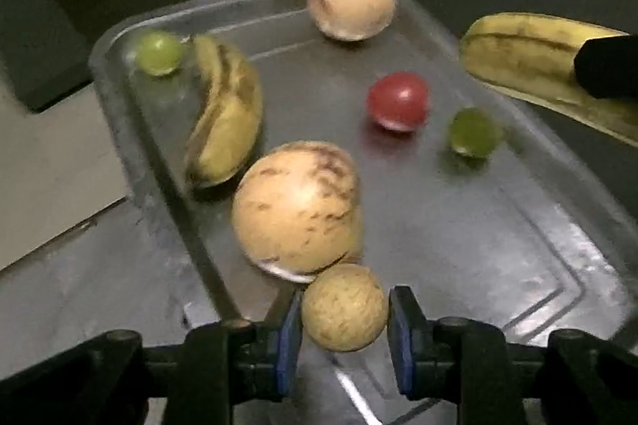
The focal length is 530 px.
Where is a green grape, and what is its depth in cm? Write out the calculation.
Position in the image: (475, 133)
Opposite edges: (452, 120), (495, 149)
Apparent size = √((495 − 452)² + (149 − 120)²) = 52 px
Real size ≈ 2.7 cm
Depth = focal length × real size ÷ apparent size = 530 × 2.7 ÷ 52 = 27.5 cm
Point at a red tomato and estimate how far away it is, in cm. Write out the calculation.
Position in the image: (400, 98)
Opposite edges: (366, 101), (428, 101)
Apparent size = 428 − 366 = 62 px
Real size ≈ 3.1 cm
Depth = focal length × real size ÷ apparent size = 530 × 3.1 ÷ 62 = 26.5 cm
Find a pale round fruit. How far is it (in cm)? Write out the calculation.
Position in the image: (344, 304)
Opposite edges: (344, 263), (344, 351)
Apparent size = 351 − 263 = 88 px
Real size ≈ 2.6 cm
Depth = focal length × real size ÷ apparent size = 530 × 2.6 ÷ 88 = 15.7 cm
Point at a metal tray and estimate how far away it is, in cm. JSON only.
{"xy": [519, 243], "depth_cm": 24.6}
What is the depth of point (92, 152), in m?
1.162
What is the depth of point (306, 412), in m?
0.183
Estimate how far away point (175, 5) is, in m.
0.309
